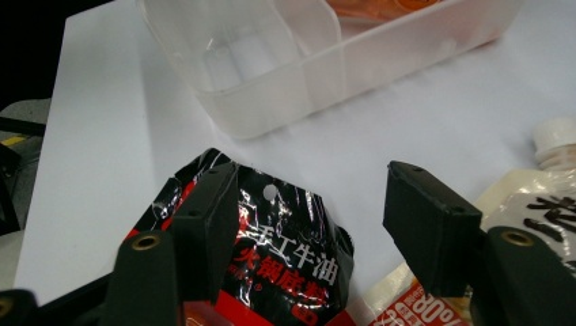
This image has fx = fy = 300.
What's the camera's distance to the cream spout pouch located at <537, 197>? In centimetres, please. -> 13.1
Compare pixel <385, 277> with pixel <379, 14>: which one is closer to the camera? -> pixel <385, 277>
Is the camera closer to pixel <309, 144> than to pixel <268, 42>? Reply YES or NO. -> YES
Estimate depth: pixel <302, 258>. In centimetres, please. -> 13.1
